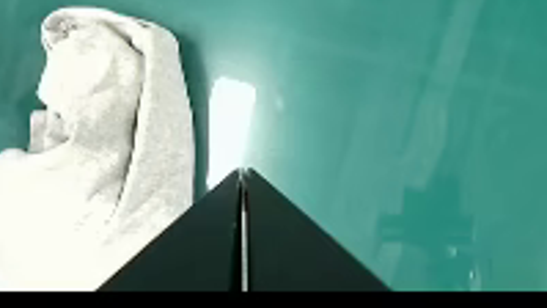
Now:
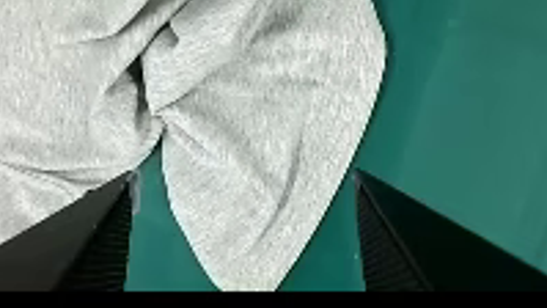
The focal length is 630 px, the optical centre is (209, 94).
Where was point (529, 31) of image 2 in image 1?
out of view
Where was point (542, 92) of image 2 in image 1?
out of view
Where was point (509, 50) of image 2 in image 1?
out of view
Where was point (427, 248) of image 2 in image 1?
on the gripper
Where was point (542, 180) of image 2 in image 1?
out of view
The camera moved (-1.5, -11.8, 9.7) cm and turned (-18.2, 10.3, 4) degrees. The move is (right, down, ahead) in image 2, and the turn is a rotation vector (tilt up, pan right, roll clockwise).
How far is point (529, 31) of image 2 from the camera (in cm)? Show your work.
In image 1: out of view, so can't triangulate
Depth: about 38.3 cm
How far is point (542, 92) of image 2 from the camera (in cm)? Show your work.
In image 1: out of view, so can't triangulate
Depth: about 38.9 cm
